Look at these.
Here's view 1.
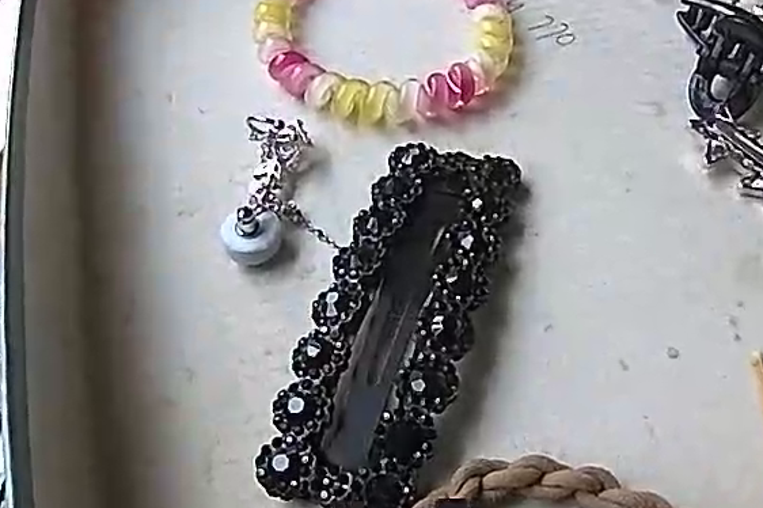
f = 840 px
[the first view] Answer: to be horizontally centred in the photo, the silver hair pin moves right.
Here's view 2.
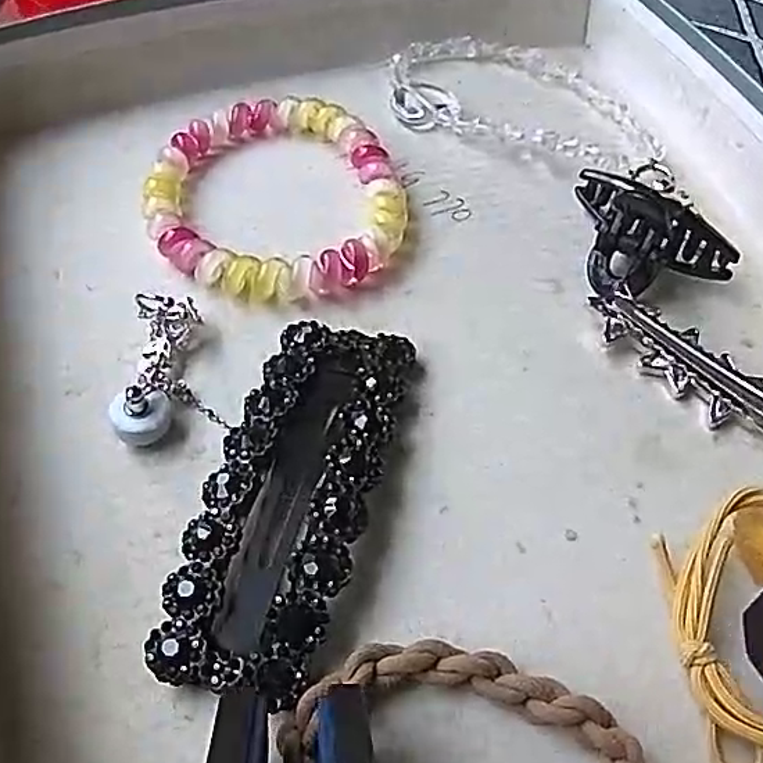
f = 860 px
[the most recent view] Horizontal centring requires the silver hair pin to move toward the right.
